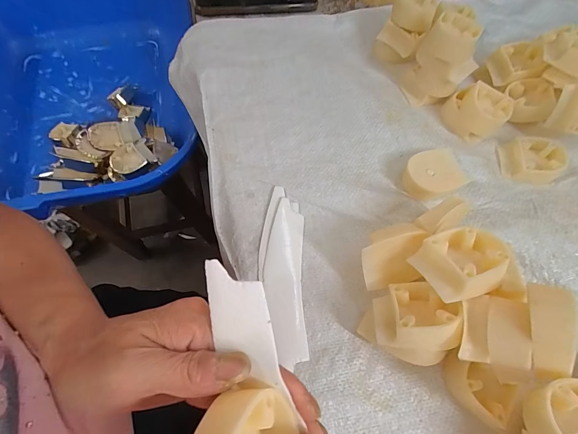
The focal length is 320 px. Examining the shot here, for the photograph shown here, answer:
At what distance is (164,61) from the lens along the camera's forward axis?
725 millimetres

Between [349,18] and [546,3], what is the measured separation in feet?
0.987

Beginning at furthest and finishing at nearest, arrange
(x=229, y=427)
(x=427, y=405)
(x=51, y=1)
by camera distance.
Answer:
(x=51, y=1), (x=427, y=405), (x=229, y=427)

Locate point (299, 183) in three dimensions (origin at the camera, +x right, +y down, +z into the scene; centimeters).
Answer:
(1.1, -3.4, 32.3)

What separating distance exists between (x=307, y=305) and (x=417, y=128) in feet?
0.780

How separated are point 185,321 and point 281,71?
1.066ft

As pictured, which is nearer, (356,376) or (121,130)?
(356,376)

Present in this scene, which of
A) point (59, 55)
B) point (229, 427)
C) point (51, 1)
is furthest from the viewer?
point (51, 1)

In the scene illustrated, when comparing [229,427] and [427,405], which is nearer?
[229,427]

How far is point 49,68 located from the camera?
2.261ft

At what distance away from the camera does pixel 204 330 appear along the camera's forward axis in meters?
0.157

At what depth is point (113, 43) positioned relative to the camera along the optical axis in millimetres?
735

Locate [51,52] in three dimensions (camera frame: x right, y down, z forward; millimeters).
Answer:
(-520, -361, 693)

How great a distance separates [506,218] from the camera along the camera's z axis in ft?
1.025

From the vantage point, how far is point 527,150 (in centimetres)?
35.0

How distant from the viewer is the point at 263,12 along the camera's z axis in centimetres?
42.7

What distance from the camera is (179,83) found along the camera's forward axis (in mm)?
395

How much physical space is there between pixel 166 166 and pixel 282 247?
0.227m

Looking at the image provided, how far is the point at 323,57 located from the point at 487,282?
0.317m

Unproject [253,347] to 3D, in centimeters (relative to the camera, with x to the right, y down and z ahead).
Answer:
(-1.7, 6.1, 14.9)

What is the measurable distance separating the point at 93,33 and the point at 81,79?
14.3 cm

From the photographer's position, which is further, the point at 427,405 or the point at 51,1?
the point at 51,1

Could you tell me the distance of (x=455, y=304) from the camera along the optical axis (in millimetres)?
225
